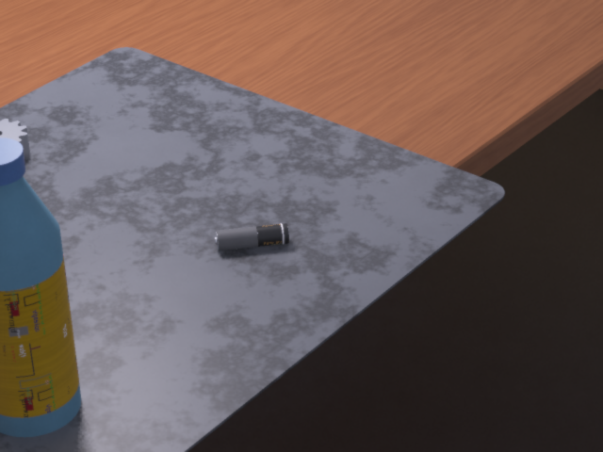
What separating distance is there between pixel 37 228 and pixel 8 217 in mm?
18

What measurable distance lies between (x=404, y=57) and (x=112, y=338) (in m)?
0.443

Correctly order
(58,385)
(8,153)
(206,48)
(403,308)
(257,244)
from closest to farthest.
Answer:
(8,153) < (58,385) < (257,244) < (206,48) < (403,308)

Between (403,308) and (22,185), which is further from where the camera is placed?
(403,308)

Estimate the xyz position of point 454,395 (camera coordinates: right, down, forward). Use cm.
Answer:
(18.9, 20.9, 185.8)

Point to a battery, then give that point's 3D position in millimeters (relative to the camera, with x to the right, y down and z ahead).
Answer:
(252, 236), at (-34, 8, 1042)

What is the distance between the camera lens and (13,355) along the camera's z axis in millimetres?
855

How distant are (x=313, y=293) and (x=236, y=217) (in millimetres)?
109

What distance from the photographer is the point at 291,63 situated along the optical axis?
128.7 cm

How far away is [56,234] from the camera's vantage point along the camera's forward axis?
2.757 ft

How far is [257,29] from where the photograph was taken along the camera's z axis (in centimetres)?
134.2

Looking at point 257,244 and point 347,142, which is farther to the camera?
point 347,142

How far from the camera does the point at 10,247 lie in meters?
0.820

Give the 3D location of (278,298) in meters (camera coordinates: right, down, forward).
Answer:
(-0.015, 0.048, 1.001)

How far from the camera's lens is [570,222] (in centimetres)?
217.5

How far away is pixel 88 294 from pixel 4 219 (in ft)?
0.649

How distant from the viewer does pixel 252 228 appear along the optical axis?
41.15 inches

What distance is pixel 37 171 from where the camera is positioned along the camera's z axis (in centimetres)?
114.1
